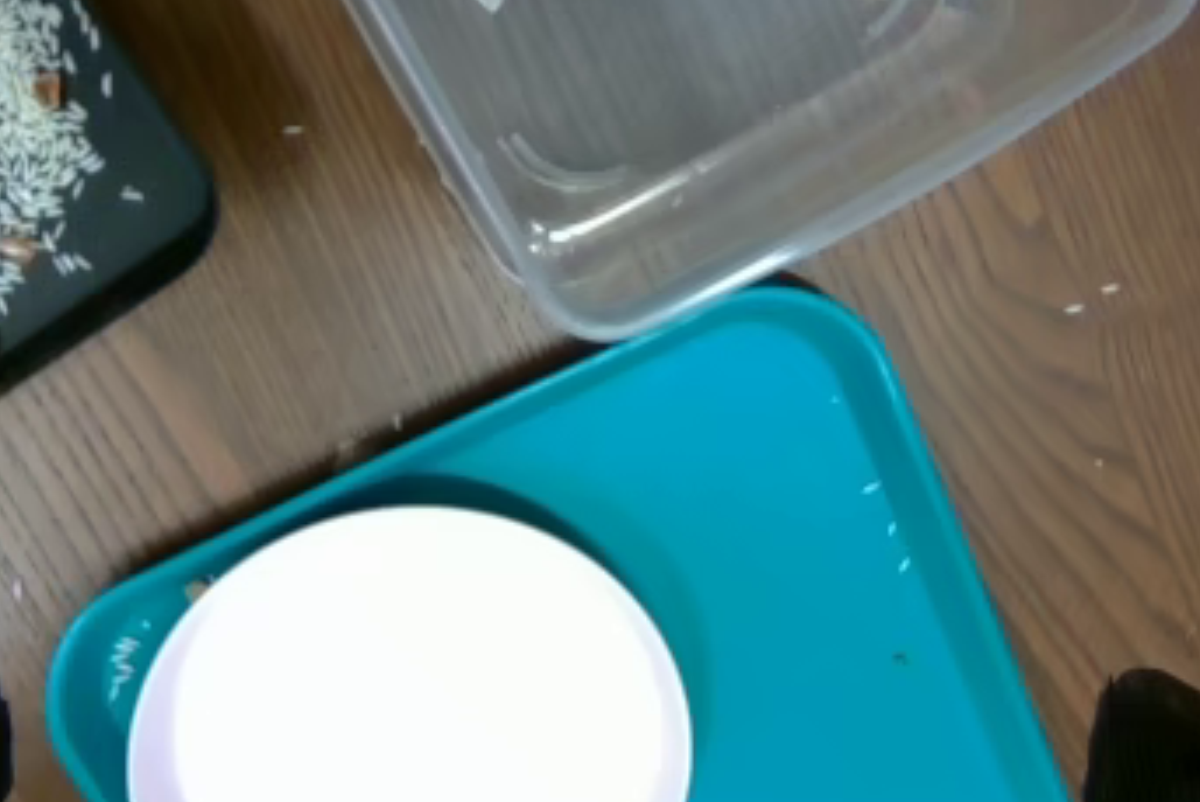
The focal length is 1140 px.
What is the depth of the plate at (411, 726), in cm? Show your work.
Real span ≈ 18.2 cm
Opposite edges: (134, 721), (690, 721)
Span in pixels = 690 − 134 = 556 px
Depth = focal length × real span / span in pixels = 1140 × 18.2 / 556 = 37.3 cm
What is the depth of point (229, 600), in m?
0.357
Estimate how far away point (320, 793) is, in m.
0.382
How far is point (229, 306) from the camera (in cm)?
36.0
